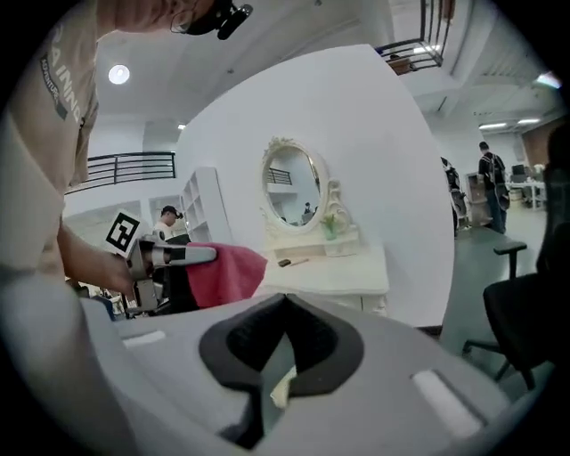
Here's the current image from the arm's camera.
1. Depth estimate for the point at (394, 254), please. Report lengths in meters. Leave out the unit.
0.652
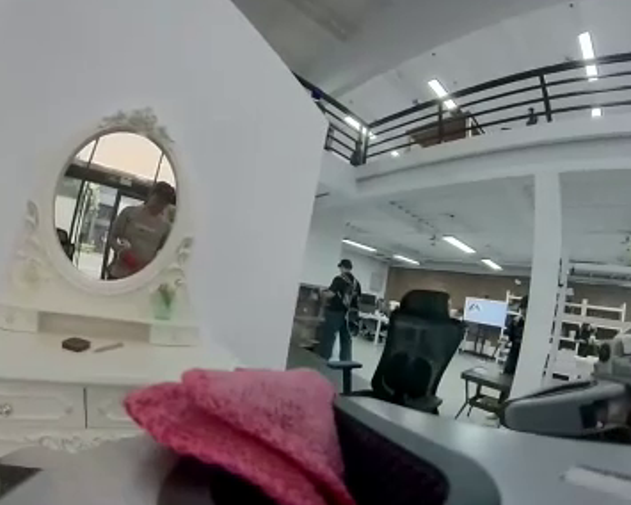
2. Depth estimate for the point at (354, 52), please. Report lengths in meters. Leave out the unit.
4.403
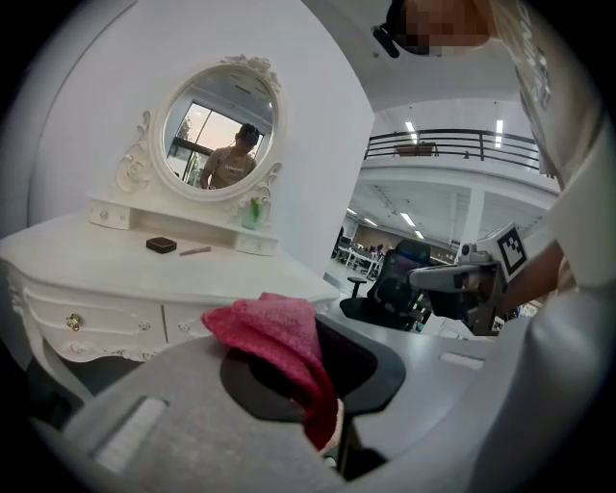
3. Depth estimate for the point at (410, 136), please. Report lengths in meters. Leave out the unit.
2.474
